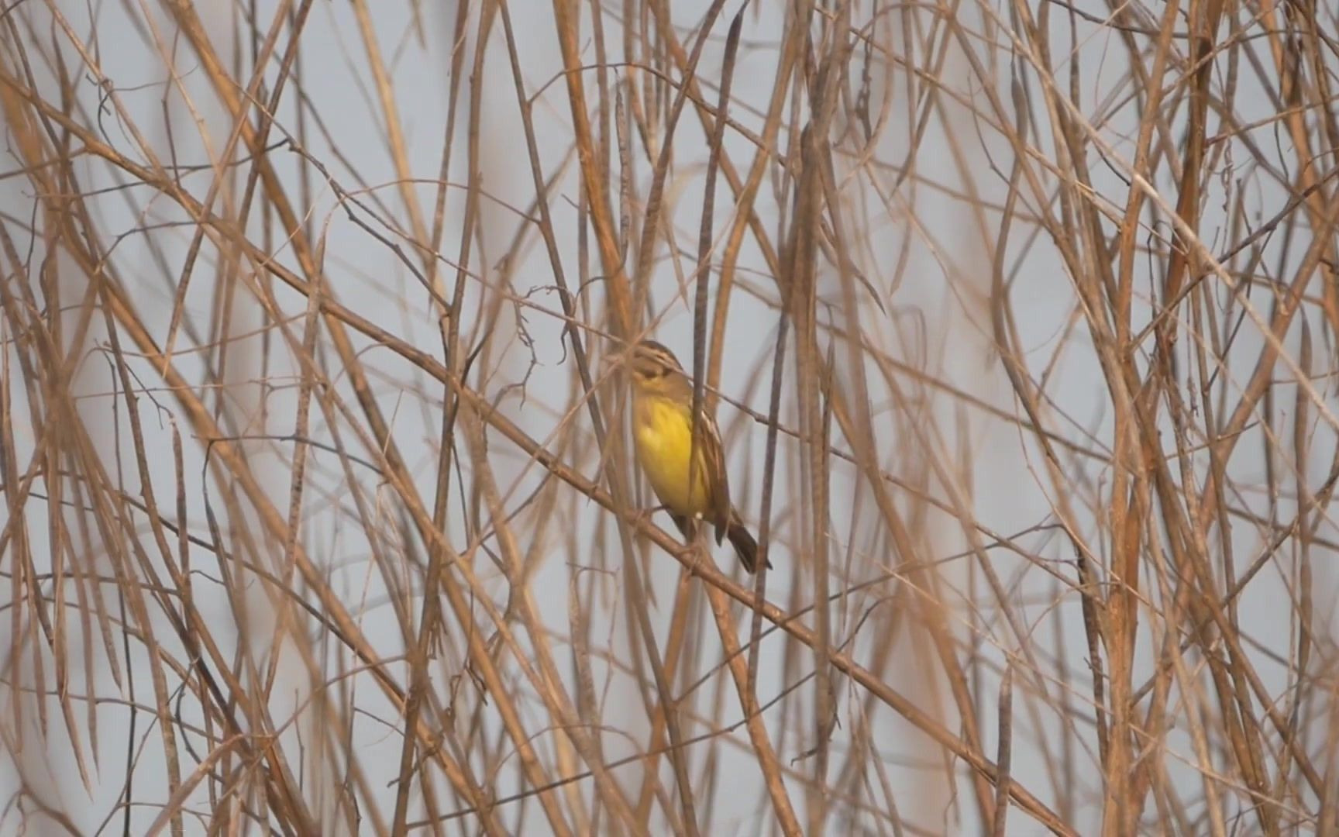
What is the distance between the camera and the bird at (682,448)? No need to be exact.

About 1.2 m.

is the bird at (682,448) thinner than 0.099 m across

Yes.

